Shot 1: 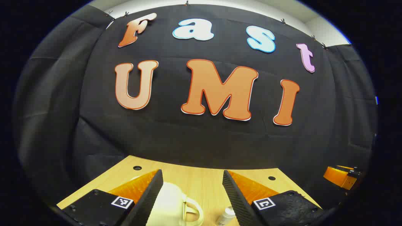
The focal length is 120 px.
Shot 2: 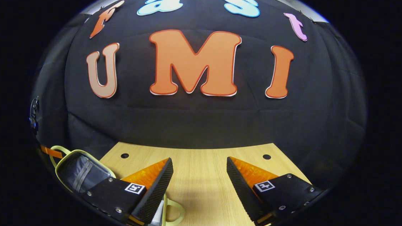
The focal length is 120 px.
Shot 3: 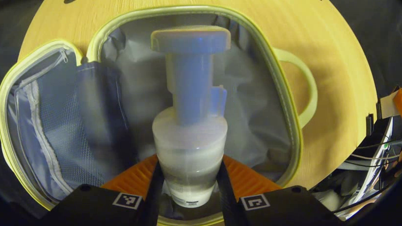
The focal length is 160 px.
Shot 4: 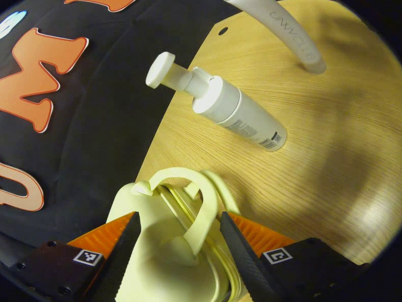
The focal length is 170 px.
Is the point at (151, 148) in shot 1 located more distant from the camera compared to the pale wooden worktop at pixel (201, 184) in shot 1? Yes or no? yes
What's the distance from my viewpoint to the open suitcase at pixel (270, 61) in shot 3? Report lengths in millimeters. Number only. 181
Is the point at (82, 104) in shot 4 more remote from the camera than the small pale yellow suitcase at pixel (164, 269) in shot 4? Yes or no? yes
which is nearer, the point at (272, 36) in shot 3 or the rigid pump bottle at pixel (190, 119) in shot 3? rigid pump bottle at pixel (190, 119) in shot 3
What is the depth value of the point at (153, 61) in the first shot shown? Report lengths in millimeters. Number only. 569
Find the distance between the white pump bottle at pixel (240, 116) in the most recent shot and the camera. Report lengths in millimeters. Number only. 164
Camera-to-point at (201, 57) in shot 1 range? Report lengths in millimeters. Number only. 572
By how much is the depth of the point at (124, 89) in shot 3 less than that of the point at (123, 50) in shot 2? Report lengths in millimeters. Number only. 148
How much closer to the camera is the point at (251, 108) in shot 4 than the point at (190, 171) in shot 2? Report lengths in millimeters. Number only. 331
